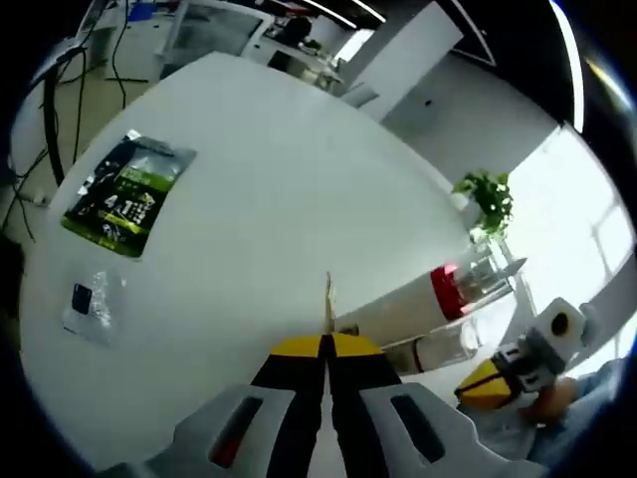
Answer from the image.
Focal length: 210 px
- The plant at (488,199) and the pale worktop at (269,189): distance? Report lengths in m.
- 1.097 m
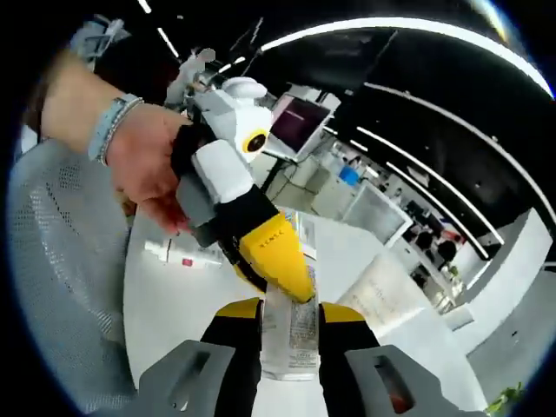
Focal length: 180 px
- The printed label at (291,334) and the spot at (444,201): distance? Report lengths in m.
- 6.047 m
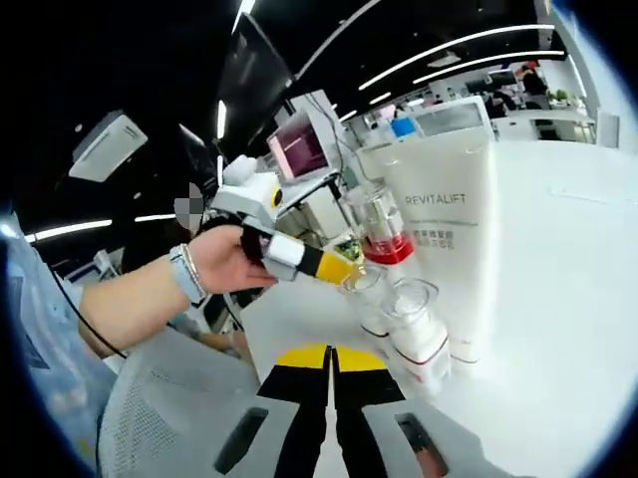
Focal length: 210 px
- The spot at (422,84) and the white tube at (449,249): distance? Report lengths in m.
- 5.317 m
